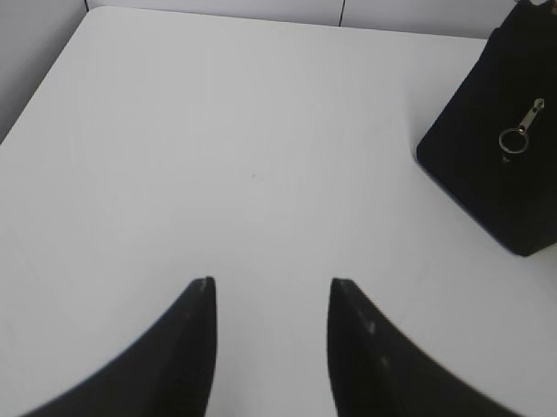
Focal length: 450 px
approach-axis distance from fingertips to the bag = 308mm
